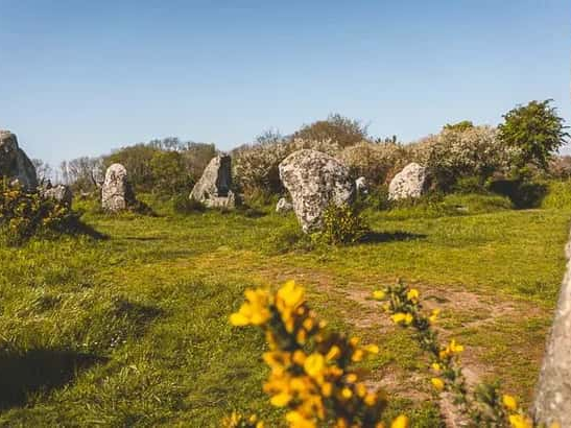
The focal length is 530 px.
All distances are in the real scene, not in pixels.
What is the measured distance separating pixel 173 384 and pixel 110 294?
110 inches

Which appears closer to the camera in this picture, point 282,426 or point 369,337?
point 282,426

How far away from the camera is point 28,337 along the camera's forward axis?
6391 millimetres

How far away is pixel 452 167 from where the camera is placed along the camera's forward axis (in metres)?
29.9

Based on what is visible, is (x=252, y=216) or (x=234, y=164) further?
(x=234, y=164)

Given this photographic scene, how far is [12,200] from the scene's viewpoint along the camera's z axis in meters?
13.8

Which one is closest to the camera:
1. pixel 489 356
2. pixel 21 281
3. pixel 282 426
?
pixel 282 426

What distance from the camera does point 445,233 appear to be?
15.5m

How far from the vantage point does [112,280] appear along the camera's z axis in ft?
34.0

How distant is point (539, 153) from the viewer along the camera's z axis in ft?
101

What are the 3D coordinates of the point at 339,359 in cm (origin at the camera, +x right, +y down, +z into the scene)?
(20, 53, 194)

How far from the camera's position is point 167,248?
14165mm

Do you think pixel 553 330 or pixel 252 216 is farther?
pixel 252 216

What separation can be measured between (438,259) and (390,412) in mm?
7567

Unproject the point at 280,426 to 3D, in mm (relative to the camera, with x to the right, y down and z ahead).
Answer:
(-48, 1934, 4805)

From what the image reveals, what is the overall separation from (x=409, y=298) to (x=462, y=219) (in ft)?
56.3

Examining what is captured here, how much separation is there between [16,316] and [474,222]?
48.8ft

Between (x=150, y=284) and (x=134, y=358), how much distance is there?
369 cm

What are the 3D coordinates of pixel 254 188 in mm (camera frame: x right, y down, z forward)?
(-1845, -1505, 30966)

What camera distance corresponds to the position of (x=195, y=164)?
5050cm

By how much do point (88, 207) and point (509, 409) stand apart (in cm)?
2550

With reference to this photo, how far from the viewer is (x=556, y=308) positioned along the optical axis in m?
3.47

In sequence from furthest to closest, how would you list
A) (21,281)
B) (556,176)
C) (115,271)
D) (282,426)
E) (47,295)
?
(556,176) → (115,271) → (21,281) → (47,295) → (282,426)
